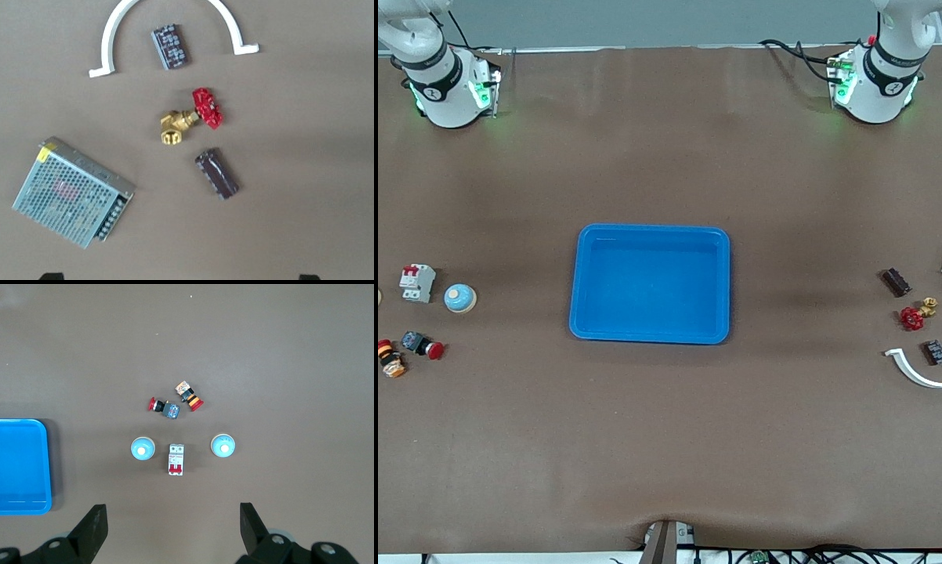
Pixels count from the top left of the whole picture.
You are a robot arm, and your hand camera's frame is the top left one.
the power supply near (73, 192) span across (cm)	12.6
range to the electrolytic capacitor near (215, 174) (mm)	491
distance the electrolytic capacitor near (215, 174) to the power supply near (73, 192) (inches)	7.1
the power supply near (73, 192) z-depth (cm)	49.8
